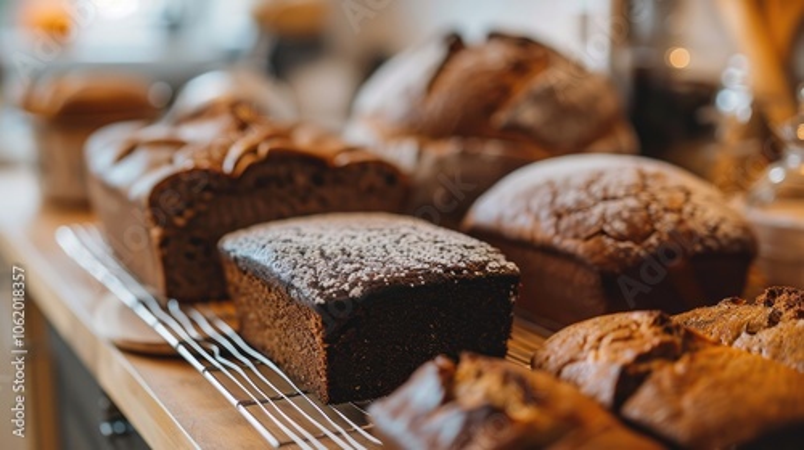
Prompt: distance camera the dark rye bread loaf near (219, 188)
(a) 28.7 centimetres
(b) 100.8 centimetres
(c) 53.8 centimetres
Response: b

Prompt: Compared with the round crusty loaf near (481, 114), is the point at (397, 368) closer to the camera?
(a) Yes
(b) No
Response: a

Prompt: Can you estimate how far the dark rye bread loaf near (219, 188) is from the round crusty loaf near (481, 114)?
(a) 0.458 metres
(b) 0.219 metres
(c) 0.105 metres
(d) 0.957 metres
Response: b

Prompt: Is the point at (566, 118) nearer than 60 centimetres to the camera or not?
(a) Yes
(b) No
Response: b

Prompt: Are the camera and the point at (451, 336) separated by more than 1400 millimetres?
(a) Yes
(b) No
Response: b

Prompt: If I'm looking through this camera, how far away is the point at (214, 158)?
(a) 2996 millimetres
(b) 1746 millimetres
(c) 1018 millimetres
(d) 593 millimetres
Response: c

